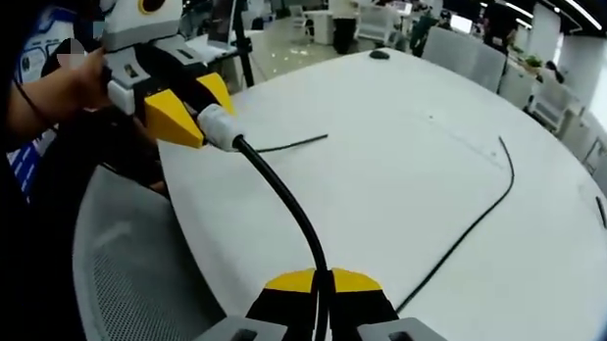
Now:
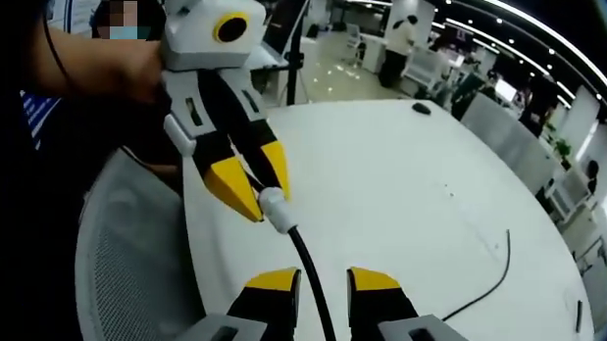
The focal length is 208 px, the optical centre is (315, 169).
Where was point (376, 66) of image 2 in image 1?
[327, 37]
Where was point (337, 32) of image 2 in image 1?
[282, 19]
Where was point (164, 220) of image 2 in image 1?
[156, 222]
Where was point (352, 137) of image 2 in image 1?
[317, 95]
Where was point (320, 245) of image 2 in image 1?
[311, 194]
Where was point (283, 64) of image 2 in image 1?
[232, 50]
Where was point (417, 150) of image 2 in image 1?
[384, 89]
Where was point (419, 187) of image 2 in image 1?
[396, 119]
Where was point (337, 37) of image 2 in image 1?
[283, 23]
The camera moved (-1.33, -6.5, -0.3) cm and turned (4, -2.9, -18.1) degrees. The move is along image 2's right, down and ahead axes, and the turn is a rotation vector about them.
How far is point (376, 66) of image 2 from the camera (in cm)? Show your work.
In image 1: (327, 37)
Lens distortion: too large to triangulate
Estimated depth: about 376.2 cm
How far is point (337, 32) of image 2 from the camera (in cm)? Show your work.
In image 1: (282, 19)
Lens distortion: too large to triangulate
Estimated depth: about 472.8 cm
